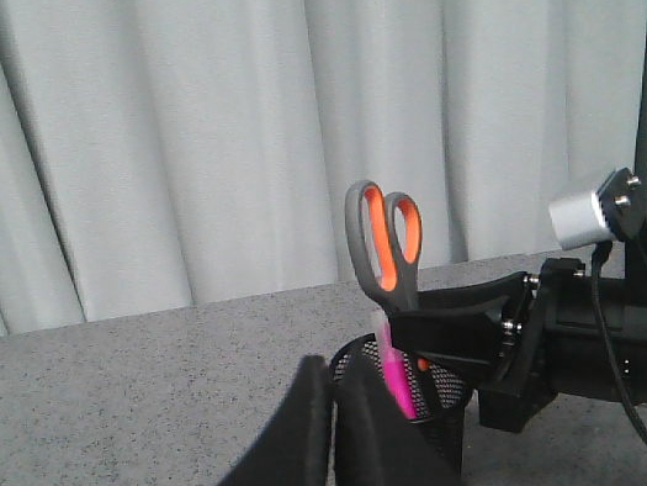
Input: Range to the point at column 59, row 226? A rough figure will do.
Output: 58cm
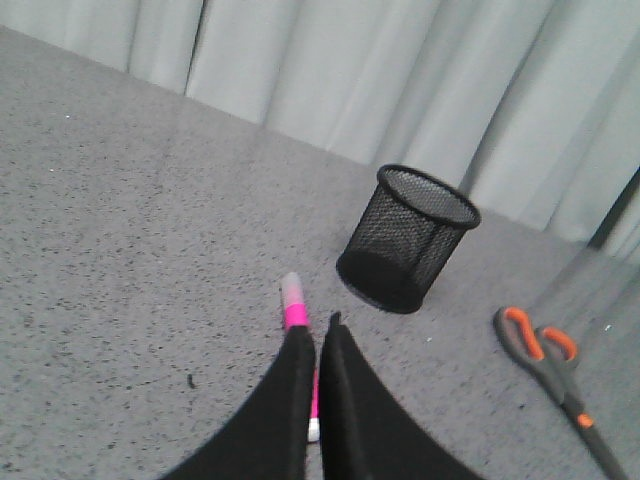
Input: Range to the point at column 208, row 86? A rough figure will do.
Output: 62cm
